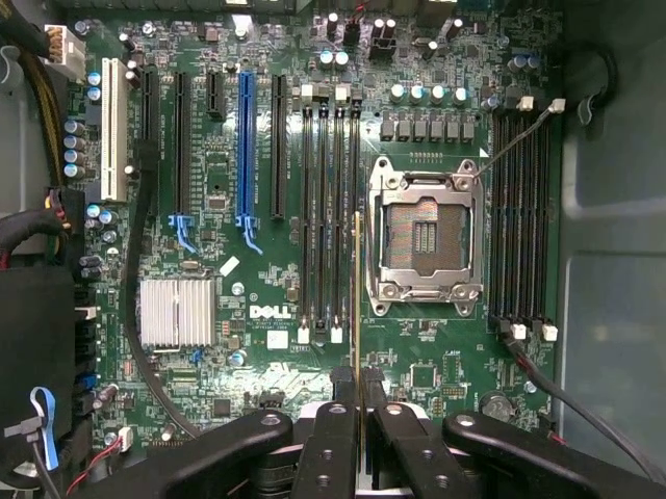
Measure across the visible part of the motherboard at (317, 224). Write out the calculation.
True size ≈ 30.6 cm
Opposite edges: (89, 229), (557, 219)
Apparent size = sqrt((557 - 89)^2 + (229 - 219)^2) = 468 px
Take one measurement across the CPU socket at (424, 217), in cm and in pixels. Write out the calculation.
True size ≈ 8.4 cm
Opposite edges: (423, 301), (425, 171)
Apparent size = sqrt((425 - 423)^2 + (301 - 171)^2) = 130 px
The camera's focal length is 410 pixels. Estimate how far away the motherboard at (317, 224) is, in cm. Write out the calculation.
Depth = focal length * true size / apparent size = 410 * 30.6 / 468 = 26.8 cm
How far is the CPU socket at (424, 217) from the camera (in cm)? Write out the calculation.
Depth = focal length * true size / apparent size = 410 * 8.4 / 130 = 26.5 cm
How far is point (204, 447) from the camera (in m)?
0.09
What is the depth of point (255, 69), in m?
0.27
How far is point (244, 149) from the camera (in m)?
0.26
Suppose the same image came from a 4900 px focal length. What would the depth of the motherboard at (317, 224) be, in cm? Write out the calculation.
Depth = focal length * true size / apparent size = 4900 * 30.6 / 468 = 320.4 cm
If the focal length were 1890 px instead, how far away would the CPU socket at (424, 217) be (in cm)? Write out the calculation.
Depth = focal length * true size / apparent size = 1890 * 8.4 / 130 = 122.1 cm
